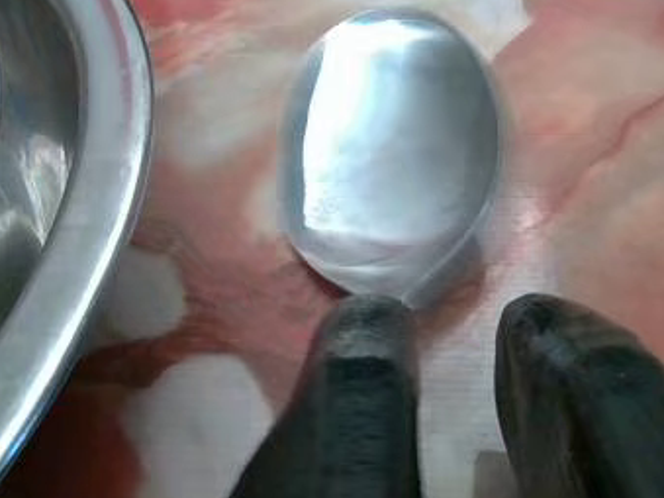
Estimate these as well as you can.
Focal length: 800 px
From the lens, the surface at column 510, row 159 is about 0.153 m away.
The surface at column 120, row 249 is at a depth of 0.089 m.
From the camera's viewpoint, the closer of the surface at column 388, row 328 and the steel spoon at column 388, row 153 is the surface at column 388, row 328.
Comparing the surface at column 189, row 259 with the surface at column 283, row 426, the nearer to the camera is the surface at column 283, row 426.
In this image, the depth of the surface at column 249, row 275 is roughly 0.136 m.
